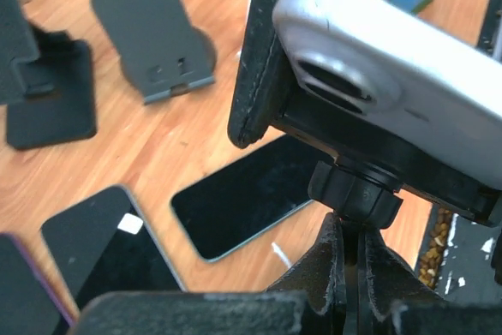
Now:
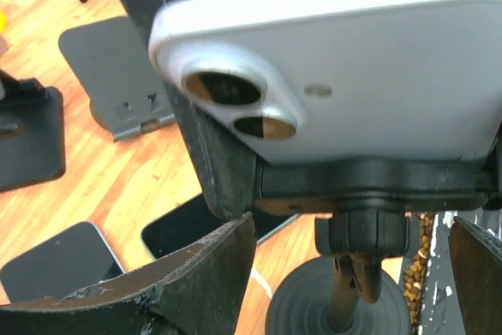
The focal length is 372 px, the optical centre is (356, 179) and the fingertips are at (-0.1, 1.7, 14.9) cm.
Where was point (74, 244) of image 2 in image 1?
[108, 207]
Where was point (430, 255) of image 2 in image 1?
[447, 244]
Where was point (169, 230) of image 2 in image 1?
[197, 200]
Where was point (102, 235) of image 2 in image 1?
[133, 199]
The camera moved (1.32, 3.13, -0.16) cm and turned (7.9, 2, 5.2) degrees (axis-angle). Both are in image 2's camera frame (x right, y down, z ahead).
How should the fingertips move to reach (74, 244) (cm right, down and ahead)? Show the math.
Same point in image 1: (108, 207)
Lens distortion: small
With the camera's turn undone = (108, 207) rotated by (-7.9, -2, -5.2) degrees = (88, 285)
Disparity in y = 285 - 244 = 41 px
Pixels from centre = 285 - 179 = 106 px
Depth = (focal length · move down - pixels from centre · move ahead) / disparity = (372 · 3.13 - 106 · (-0.16)) / 41 = (1164.36 - (-16.96)) / 41 = 1181.32 / 41 = 28.8 cm
Right of the camera ≈ -22.2 cm
Down from the camera ≈ 5.1 cm
Offset = (right, down, depth) - fingertips = (-22.2, 5.1, 28.8) - (-0.1, 1.7, 14.9) = (-22.1, 3.4, 13.9) cm
Between the fingers? no
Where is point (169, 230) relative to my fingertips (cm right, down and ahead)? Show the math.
Same point in image 1: (197, 200)
Lens distortion: small
With the camera's turn undone = (197, 200) rotated by (-7.9, -2, -5.2) degrees = (183, 268)
Disparity in y = 268 - 230 = 38 px
Pixels from centre = 268 - 179 = 89 px
Depth = (focal length · move down - pixels from centre · move ahead) / disparity = (372 · 3.13 - 89 · (-0.16)) / 38 = (1164.36 - (-14.24)) / 38 = 1178.6 / 38 = 31.0 cm
Right of the camera ≈ -15.8 cm
Down from the camera ≈ 4.2 cm
Offset = (right, down, depth) - fingertips = (-15.8, 4.2, 31.0) - (-0.1, 1.7, 14.9) = (-15.7, 2.5, 16.1) cm
Between the fingers? no
